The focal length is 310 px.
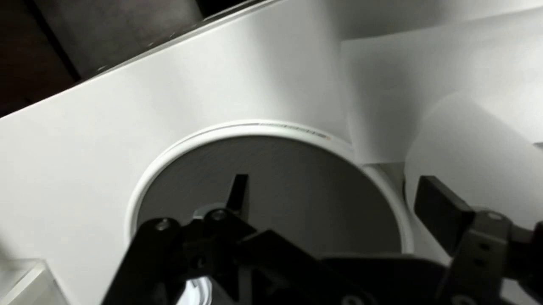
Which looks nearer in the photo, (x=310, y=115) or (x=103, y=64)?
(x=310, y=115)

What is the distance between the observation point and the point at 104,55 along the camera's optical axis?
130.0 cm

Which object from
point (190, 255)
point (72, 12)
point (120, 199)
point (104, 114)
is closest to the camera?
point (190, 255)

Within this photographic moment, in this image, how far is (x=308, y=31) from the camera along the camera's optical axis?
0.374 meters

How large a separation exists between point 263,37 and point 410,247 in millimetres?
360

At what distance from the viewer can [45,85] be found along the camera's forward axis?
1.348m

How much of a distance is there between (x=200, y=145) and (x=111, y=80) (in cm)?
14.5

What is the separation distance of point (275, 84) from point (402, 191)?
0.233 meters

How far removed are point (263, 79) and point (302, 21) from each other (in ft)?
0.275

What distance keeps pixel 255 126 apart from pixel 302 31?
0.427 feet

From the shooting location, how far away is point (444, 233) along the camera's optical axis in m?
0.134

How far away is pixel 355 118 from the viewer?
410 mm

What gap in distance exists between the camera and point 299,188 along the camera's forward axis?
0.447 metres

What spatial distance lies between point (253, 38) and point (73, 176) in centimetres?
34.9

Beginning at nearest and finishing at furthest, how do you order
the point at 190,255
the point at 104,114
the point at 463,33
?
the point at 190,255 → the point at 463,33 → the point at 104,114

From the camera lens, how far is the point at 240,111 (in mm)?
418

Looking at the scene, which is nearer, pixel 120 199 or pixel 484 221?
pixel 484 221

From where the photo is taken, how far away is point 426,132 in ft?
1.334

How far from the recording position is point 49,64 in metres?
1.322

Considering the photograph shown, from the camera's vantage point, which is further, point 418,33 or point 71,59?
point 71,59

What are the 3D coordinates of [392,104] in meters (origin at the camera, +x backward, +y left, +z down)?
(-0.401, -0.153, -0.064)

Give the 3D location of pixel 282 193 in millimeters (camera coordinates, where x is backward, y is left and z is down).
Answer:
(-453, -12, 58)

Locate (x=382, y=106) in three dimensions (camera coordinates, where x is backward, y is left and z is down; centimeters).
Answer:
(-40.2, -14.1, -6.1)
